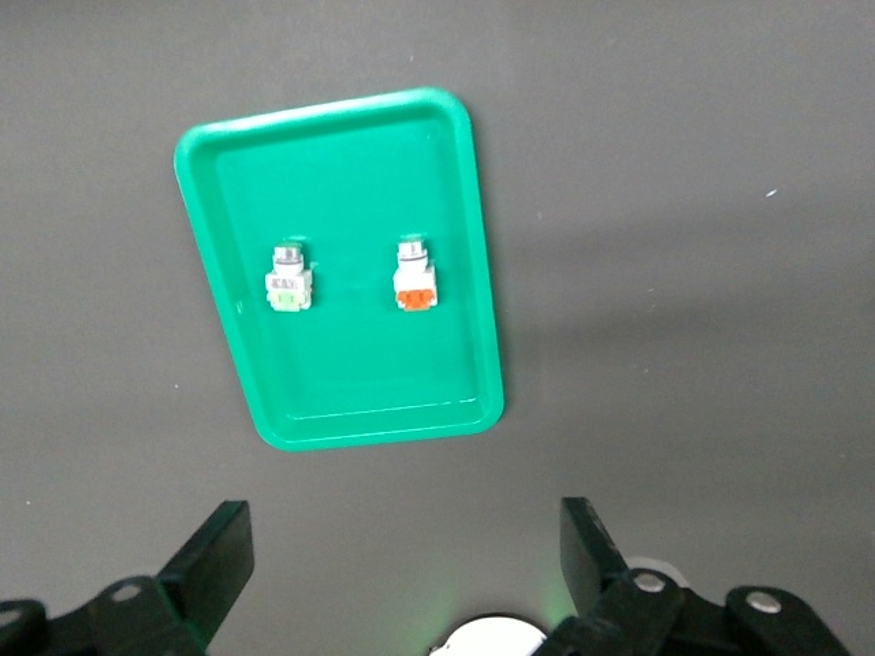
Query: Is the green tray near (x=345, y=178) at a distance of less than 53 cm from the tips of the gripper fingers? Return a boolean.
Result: True
